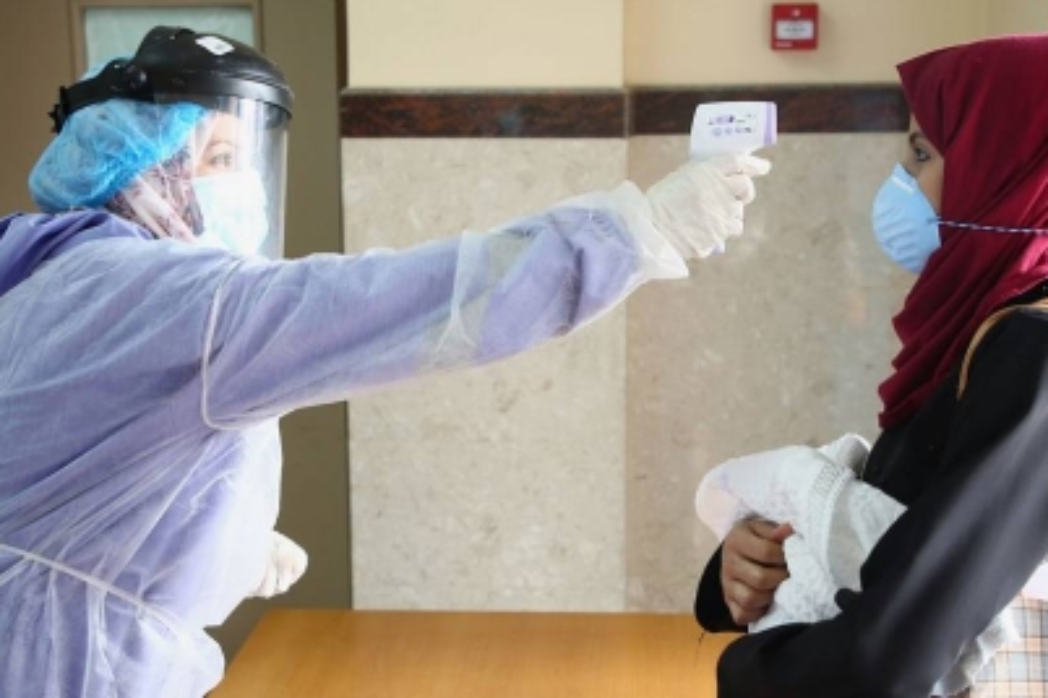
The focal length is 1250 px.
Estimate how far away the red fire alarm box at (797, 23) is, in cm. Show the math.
Edges: (770, 26), (818, 26)
Actual size ≈ 9.2 cm
Size in pixels = 818 − 770 = 48 px
Distance = focal length × actual size / size in pixels = 1250 × 9.2 / 48 = 239.6 cm
